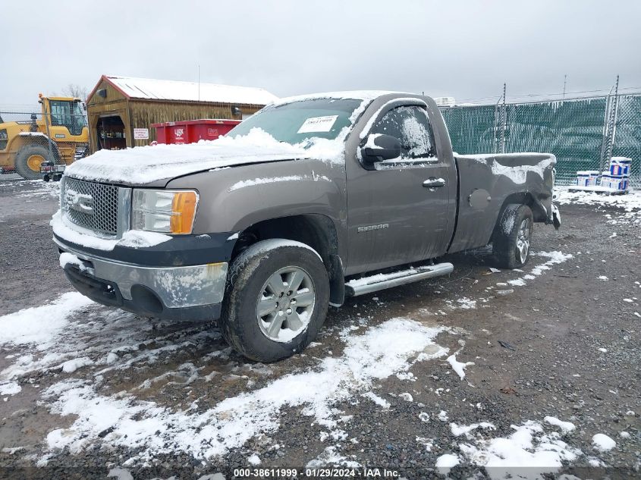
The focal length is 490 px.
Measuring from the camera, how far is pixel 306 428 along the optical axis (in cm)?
264

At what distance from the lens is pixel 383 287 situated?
4.02 meters

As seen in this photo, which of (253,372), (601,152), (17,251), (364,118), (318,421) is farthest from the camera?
(601,152)

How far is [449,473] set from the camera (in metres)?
2.30

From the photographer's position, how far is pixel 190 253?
2.91 meters

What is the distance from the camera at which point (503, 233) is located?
5.66 m

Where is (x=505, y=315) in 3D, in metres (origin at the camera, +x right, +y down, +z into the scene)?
(1.68, 0.68, 4.42)

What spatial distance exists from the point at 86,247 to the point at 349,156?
195cm

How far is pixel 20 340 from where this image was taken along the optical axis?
3.76m

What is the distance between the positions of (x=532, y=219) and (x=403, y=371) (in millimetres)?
3619

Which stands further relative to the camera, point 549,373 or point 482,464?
point 549,373

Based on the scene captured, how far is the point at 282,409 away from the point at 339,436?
0.41 metres

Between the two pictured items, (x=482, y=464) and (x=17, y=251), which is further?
(x=17, y=251)

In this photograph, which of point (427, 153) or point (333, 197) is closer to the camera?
point (333, 197)

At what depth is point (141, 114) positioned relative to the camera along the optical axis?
61.4 ft

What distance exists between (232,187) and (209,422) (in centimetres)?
138

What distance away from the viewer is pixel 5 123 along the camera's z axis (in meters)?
20.2

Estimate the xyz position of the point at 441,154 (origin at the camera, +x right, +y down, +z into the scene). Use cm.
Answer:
(113, -80, 453)

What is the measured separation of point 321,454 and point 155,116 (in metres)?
18.8

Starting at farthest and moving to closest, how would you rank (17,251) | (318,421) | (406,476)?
(17,251) → (318,421) → (406,476)

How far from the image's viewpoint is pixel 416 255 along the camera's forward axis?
444 centimetres

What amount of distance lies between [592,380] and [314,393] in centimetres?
183

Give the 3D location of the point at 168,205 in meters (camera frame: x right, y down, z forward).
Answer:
(-0.90, -0.20, 2.91)
